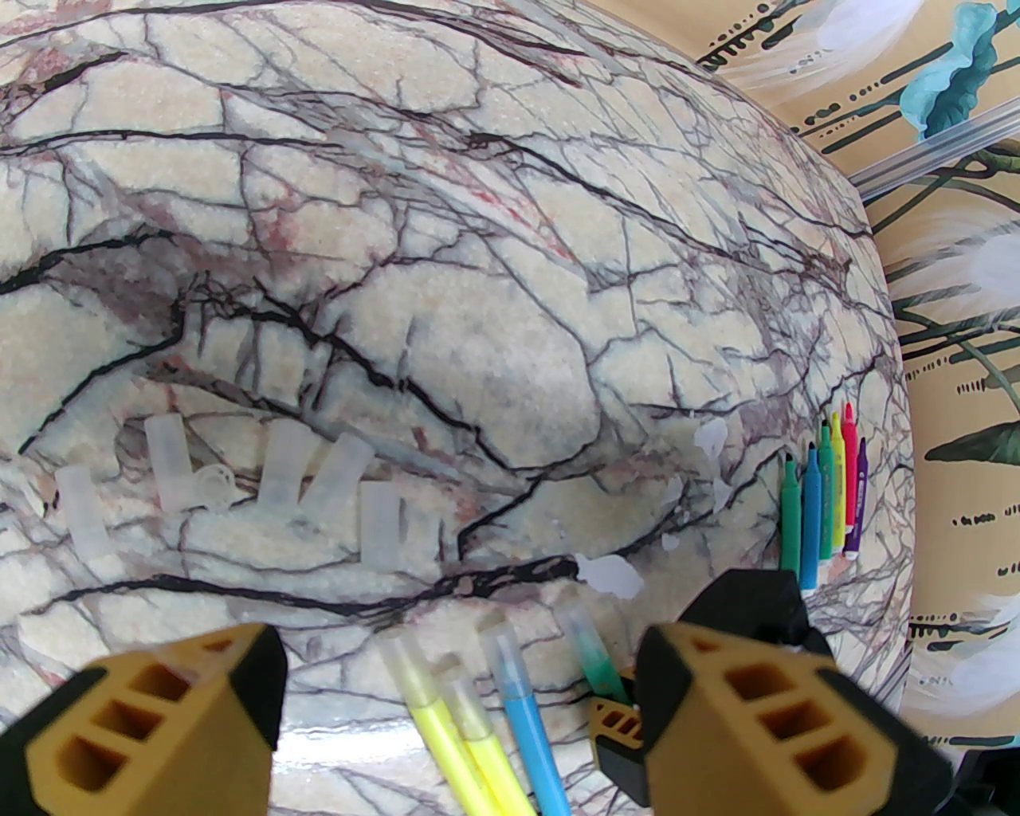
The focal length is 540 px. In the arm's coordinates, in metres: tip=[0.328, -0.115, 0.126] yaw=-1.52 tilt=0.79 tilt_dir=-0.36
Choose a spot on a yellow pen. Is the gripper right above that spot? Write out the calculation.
Yellow pen: at (402, 656)
Spot straight below the gripper: (322, 573)
Offset right in the picture: about 0.030 m
Offset up in the picture: about -0.036 m
Picture right, in the arm's axes = (cos(yaw), sin(yaw)) = (cos(-1.52), sin(-1.52)) = (0.051, -0.999)
Picture up, in the arm's axes = (-sin(yaw), cos(yaw)) = (0.999, 0.051)
Move = offset right * picture right + offset up * picture up = 0.030 * (0.051, -0.999) + (-0.036) * (0.999, 0.051) = (-0.034, -0.032) m
Target = tip + move = (0.328, -0.115) + (-0.034, -0.032) = (0.294, -0.147) m
Length of the move = sqrt((-0.034)^2 + (-0.032)^2) = 0.047 m
Lined up (within 0.02 m)? 0.047 >= 0.02, so no
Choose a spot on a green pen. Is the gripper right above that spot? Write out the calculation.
Green pen: at (791, 488)
Spot straight below the gripper: (322, 573)
Offset right in the picture: about 0.318 m
Offset up in the picture: about 0.029 m
Picture right, in the arm's axes = (cos(yaw), sin(yaw)) = (cos(-1.52), sin(-1.52)) = (0.051, -0.999)
Picture up, in the arm's axes = (-sin(yaw), cos(yaw)) = (0.999, 0.051)
Move = offset right * picture right + offset up * picture up = 0.318 * (0.051, -0.999) + 0.029 * (0.999, 0.051) = (0.045, -0.316) m
Target = tip + move = (0.328, -0.115) + (0.045, -0.316) = (0.373, -0.431) m
Length of the move = sqrt(0.045^2 + (-0.316)^2) = 0.319 m
Lined up (within 0.02 m)? 0.319 >= 0.02, so no
